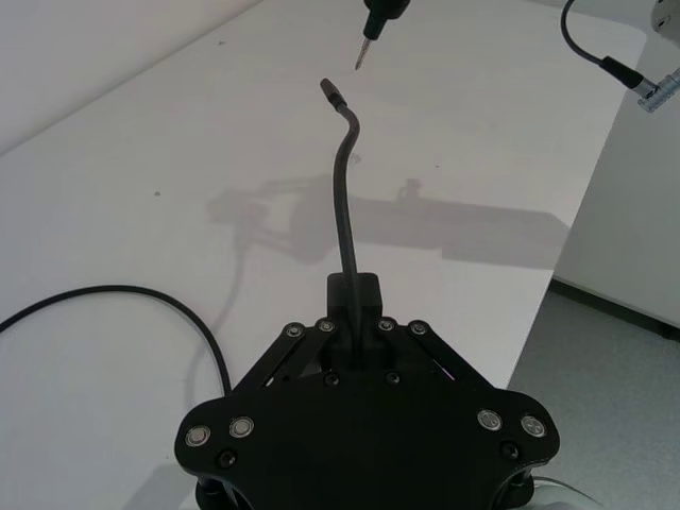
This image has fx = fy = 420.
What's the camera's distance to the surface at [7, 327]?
12.0 in.
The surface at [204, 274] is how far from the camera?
13.1 in.
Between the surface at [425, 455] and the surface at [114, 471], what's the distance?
9.1 in.
